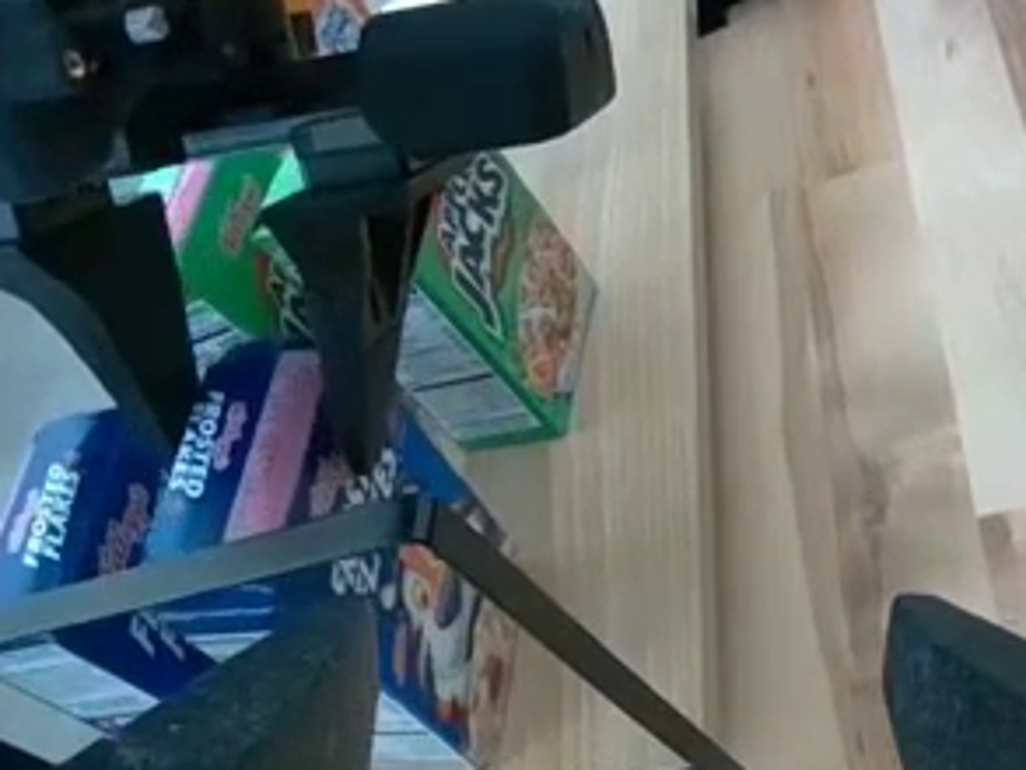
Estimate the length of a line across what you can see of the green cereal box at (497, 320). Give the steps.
Real span: about 9.1 cm
Edge pixels: (472, 445), (525, 188)
Span in pixels = sqrt((525 - 472)^2 + (445 - 188)^2) = 262 px
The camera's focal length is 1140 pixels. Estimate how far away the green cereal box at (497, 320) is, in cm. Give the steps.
Depth = focal length * real span / span in pixels = 1140 * 9.1 / 262 = 39.6 cm
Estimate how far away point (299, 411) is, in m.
0.268
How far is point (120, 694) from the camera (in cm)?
30.2
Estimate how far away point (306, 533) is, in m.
0.220
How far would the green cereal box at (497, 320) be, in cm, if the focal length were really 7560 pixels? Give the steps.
Depth = focal length * real span / span in pixels = 7560 * 9.1 / 262 = 262.6 cm
